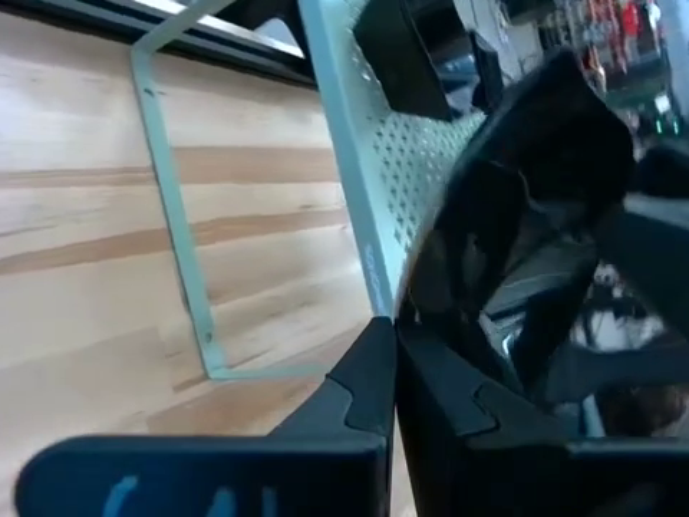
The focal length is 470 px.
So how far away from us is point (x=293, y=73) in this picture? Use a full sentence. From the lens, point (x=293, y=73) is about 42.4 cm away.
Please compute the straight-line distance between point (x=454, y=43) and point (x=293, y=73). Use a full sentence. Measured in 3D, the distance from point (x=454, y=43) to point (x=293, y=73) is 18.4 cm.
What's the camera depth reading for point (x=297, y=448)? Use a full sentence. Along the camera's viewing axis, point (x=297, y=448) is 3.4 cm out.
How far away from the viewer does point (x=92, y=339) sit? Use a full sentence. The distance from the camera to point (x=92, y=339) comes out to 25.8 cm.
